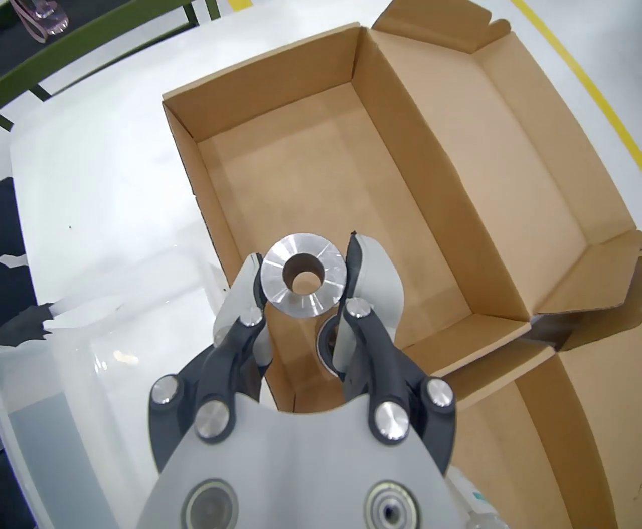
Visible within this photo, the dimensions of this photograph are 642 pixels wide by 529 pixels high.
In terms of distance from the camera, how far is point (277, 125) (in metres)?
0.280

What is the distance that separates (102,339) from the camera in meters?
0.251

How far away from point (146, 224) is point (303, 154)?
196mm

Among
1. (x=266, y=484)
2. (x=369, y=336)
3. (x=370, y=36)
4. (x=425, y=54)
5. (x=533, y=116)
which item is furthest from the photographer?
(x=533, y=116)

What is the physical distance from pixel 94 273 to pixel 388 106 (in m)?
0.368

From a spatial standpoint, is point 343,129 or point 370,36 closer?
point 370,36

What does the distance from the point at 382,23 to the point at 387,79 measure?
58 millimetres

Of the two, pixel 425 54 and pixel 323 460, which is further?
pixel 425 54

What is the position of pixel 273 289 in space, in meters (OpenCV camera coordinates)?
(-0.017, 0.016, 0.107)

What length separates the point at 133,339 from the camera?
0.251 m

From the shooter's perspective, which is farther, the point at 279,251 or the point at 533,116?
the point at 533,116

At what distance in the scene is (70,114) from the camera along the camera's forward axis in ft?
0.966

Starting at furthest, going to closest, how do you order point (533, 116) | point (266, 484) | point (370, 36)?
point (533, 116)
point (370, 36)
point (266, 484)

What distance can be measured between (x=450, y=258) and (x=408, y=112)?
5.91 inches

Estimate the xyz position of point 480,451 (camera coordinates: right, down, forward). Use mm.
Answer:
(172, 201, 223)

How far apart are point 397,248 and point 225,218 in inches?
7.48

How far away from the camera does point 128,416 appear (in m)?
0.239

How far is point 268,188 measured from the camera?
0.885ft

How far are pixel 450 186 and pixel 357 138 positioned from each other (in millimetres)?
122

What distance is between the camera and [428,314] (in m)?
0.245

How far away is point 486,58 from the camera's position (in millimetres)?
299

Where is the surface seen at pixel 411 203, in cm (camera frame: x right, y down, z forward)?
(11.0, -5.6, 26.2)

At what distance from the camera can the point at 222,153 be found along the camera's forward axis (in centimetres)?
27.8
